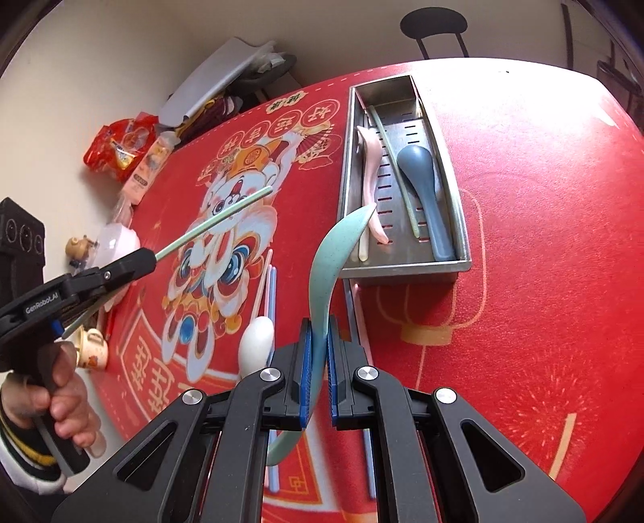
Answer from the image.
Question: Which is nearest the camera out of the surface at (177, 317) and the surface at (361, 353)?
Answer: The surface at (361, 353).

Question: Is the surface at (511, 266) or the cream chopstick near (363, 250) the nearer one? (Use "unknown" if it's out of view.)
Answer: The surface at (511, 266).

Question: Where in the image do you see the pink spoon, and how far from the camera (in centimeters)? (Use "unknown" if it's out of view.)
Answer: (372, 177), 23 cm

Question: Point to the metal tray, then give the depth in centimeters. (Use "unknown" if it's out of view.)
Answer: (403, 268), 15 cm

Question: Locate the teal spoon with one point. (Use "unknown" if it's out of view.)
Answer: (326, 274)

